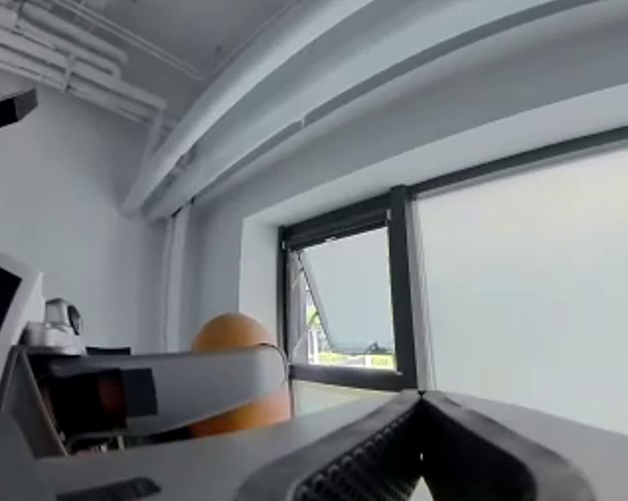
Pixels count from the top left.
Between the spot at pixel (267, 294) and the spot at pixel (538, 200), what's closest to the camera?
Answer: The spot at pixel (538, 200)
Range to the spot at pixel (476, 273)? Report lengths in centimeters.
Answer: Roughly 104.1 centimeters
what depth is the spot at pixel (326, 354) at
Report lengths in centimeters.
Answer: Roughly 186.6 centimeters
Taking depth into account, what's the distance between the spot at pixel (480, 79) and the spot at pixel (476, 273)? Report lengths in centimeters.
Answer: Roughly 72.7 centimeters
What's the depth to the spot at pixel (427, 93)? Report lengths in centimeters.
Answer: Roughly 93.6 centimeters
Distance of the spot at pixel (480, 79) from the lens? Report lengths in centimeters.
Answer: Roughly 78.0 centimeters
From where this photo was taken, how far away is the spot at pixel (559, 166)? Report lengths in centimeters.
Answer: Roughly 82.3 centimeters
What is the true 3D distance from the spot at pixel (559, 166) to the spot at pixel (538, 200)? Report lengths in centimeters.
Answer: Roughly 16.0 centimeters
